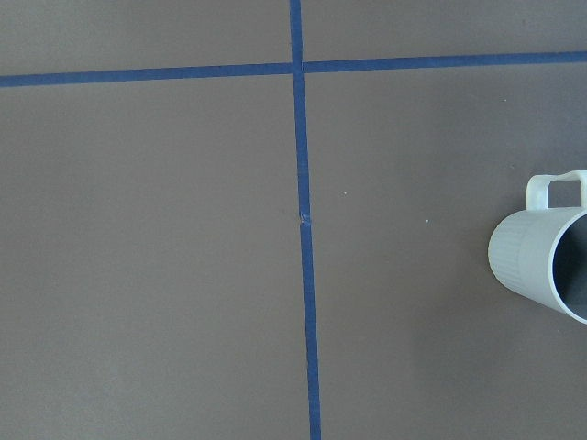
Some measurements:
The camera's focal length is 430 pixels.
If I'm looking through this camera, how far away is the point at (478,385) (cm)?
about 39.0 centimeters
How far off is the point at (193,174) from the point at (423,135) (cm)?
about 20.9 centimeters
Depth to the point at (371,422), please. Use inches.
about 15.3 inches
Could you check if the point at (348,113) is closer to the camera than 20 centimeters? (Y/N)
N
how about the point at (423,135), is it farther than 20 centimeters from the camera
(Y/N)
Y
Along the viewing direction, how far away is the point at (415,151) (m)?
about 0.383 meters
